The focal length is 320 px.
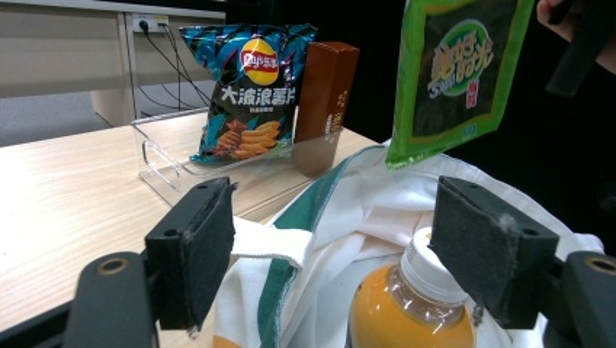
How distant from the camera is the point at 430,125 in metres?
0.268

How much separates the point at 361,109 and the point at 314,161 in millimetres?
980

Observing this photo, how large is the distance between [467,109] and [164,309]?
28.0 centimetres

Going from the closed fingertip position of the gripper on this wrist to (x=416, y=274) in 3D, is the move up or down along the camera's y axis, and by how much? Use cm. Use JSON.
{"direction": "down", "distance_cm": 3.7}

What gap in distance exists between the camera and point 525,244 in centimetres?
6.4

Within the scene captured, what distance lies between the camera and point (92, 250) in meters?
0.303

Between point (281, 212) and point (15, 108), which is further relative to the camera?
point (15, 108)

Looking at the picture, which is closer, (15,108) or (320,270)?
(320,270)

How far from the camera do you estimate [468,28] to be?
234mm

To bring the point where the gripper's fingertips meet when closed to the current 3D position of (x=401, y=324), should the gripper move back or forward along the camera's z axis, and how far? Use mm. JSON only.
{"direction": "forward", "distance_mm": 28}

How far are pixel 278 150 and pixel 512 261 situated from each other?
33.0cm

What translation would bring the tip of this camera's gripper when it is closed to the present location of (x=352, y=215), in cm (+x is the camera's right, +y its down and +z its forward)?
(3.4, 3.5, 19.7)

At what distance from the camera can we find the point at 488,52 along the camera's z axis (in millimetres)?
251

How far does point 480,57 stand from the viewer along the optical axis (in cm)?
25.1

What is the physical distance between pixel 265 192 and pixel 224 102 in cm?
12.7

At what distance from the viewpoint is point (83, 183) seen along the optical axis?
1.272ft

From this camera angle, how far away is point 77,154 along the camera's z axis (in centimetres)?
44.0

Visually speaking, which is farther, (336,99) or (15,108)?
(15,108)

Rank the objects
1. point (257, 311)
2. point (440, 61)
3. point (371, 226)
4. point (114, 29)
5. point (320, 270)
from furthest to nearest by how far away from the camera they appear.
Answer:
point (114, 29) > point (371, 226) > point (320, 270) > point (440, 61) > point (257, 311)

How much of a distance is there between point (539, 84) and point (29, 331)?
1.211 meters

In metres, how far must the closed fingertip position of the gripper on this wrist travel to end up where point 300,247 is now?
0.066

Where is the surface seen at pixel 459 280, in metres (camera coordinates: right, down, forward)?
(0.042, 0.030, 0.087)

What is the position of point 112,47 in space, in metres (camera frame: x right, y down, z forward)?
(-0.897, -0.585, 1.443)

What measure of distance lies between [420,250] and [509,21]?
21.7cm

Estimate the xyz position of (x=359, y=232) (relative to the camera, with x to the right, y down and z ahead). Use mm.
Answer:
(57, 64, 341)

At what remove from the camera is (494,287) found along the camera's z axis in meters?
0.072

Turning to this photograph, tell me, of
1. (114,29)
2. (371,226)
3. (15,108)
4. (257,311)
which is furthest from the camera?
(15,108)
